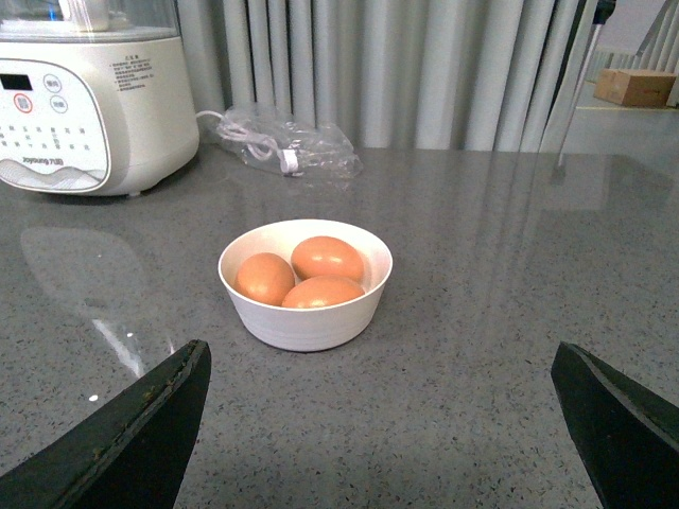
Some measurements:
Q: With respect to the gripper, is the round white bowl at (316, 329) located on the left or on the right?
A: left
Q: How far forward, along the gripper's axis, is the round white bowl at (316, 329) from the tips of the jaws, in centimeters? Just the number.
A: 12.7
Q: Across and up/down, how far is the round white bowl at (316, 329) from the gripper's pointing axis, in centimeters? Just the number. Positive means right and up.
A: -2.3, -9.7
